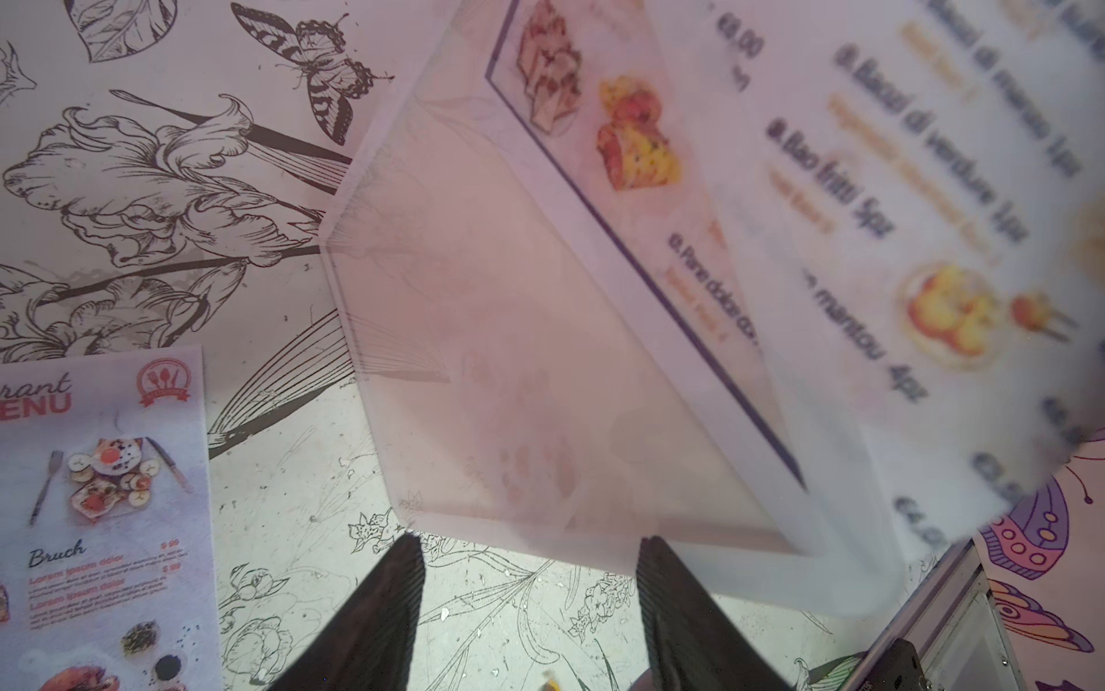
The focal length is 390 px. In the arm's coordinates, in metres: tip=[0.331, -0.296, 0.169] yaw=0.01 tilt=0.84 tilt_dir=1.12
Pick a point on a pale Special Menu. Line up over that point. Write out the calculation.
Pale Special Menu: at (109, 617)
Spot straight below the gripper: (431, 502)
Offset right in the picture ≈ -0.128 m
Offset up in the picture ≈ -0.042 m
Picture right, in the arm's axes = (cos(yaw), sin(yaw)) = (cos(0.01), sin(0.01)) = (1.000, 0.010)
Picture up, in the arm's axes = (-sin(yaw), cos(yaw)) = (-0.010, 1.000)
Move = offset right × picture right + offset up × picture up = -0.128 × (1.000, 0.010) + (-0.042) × (-0.010, 1.000) = (-0.128, -0.043) m
New position = tip + move = (0.331, -0.296) + (-0.128, -0.043) = (0.203, -0.339) m
Distance to move = √((-0.128)² + (-0.043)²) = 0.135 m
Lined up before the move (within 0.02 m)? 0.135 ≥ 0.02, so no
